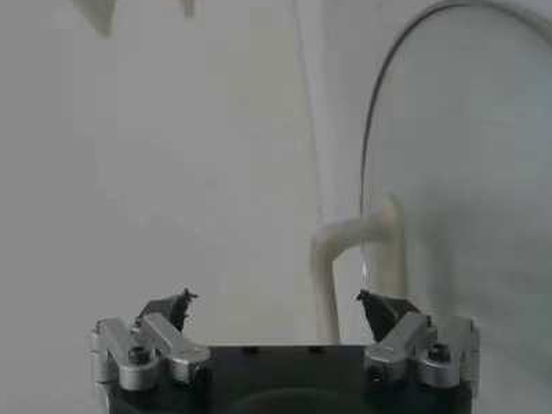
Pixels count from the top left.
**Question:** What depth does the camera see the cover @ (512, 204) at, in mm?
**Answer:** 180 mm

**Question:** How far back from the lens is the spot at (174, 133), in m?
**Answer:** 0.558 m

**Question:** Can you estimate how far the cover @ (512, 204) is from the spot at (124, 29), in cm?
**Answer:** 51.6 cm

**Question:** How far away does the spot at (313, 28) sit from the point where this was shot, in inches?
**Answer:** 19.2 in

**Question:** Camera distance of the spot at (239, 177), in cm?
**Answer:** 56.9 cm

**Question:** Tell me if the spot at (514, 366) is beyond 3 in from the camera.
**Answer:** Yes

